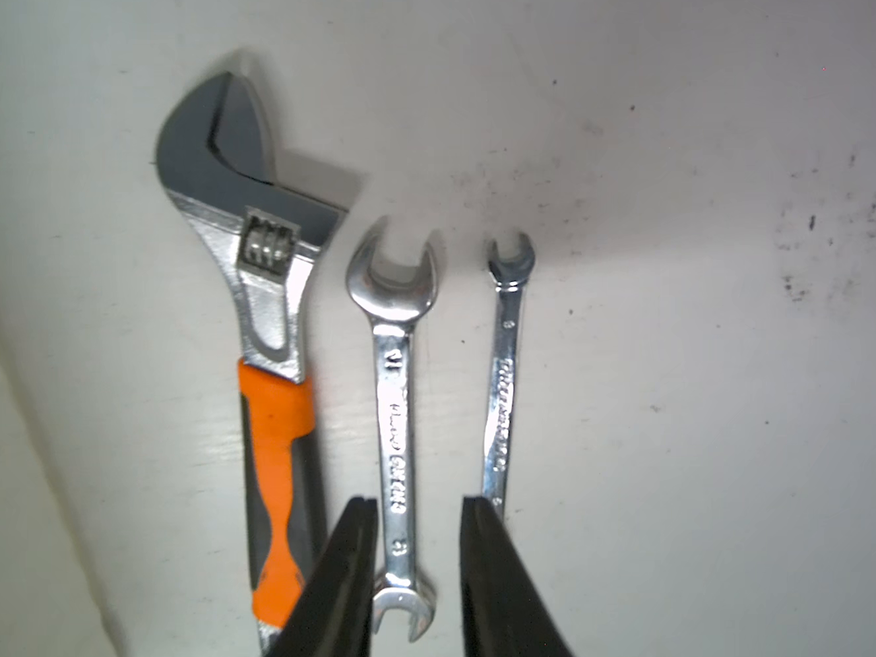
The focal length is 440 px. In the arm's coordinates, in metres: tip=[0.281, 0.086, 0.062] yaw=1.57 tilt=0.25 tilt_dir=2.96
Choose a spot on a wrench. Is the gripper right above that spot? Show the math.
Wrench: pixel (394, 388)
Going straight down, the gripper lands at: (403, 388)
Error right in the picture ≈ -0.003 m
Error up in the picture ≈ 0.000 m
Picture right, in the arm's axes = (cos(yaw), sin(yaw)) = (cos(1.57), sin(1.57)) = (0.001, 1.000)
Picture up, in the arm's axes = (-sin(yaw), cos(yaw)) = (-1.000, 0.001)
Move = error right × picture right + error up × picture up = -0.003 × (0.001, 1.000) + 0.000 × (-1.000, 0.001) = (0.000, -0.003) m
Target = tip + move = (0.281, 0.086) + (0.000, -0.003) = (0.281, 0.083) m
Distance to move = √(0.000² + (-0.003)²) = 0.003 m
Lined up (within 0.02 m)? 0.003 < 0.02, so yes
